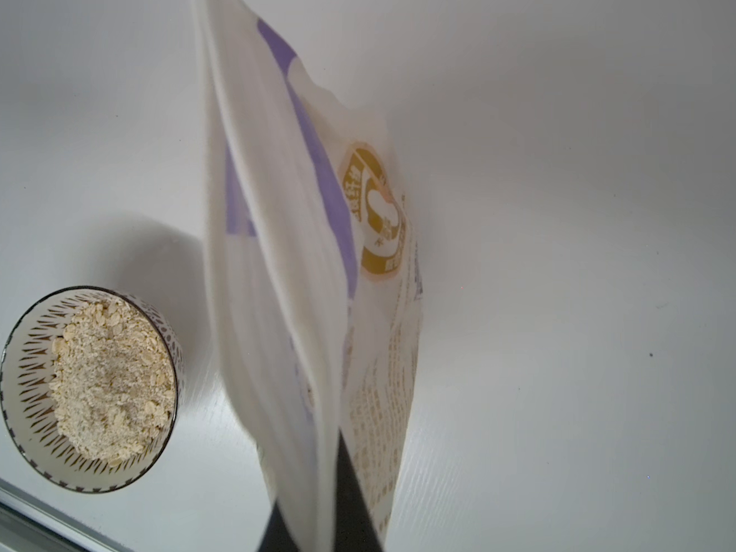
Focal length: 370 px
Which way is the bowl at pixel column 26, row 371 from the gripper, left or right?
left
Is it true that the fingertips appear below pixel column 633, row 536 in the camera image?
no
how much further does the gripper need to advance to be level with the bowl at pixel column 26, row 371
approx. 4.4 in
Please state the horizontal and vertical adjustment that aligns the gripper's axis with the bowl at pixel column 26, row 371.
left 7.5 in, down 3.7 in
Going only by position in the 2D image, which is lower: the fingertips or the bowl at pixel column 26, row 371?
the fingertips
